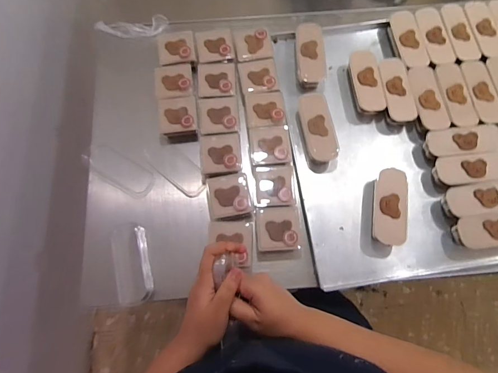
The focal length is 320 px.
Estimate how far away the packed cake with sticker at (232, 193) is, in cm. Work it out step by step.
Opposite edges: (224, 175), (232, 218)
Actual size ≈ 9.0 cm
Apparent size = √((232 - 224)² + (218 - 175)²) = 44 px
Distance = focal length × actual size / apparent size = 320 × 9.0 / 44 = 65.5 cm
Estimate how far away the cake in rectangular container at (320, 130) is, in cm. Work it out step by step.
Opposite edges: (309, 92), (326, 168)
Actual size ≈ 17.0 cm
Apparent size = √((326 - 309)² + (168 - 92)²) = 78 px
Distance = focal length × actual size / apparent size = 320 × 17.0 / 78 = 69.7 cm
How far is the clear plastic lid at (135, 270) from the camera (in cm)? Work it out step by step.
Opposite edges: (126, 224), (137, 304)
Actual size ≈ 16.0 cm
Apparent size = √((137 - 126)² + (304 - 224)²) = 81 px
Distance = focal length × actual size / apparent size = 320 × 16.0 / 81 = 63.2 cm
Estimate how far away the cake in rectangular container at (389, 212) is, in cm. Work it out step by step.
Opposite edges: (392, 167), (389, 247)
Actual size ≈ 16.1 cm
Apparent size = √((392 - 389)² + (247 - 167)²) = 80 px
Distance = focal length × actual size / apparent size = 320 × 16.1 / 80 = 64.4 cm
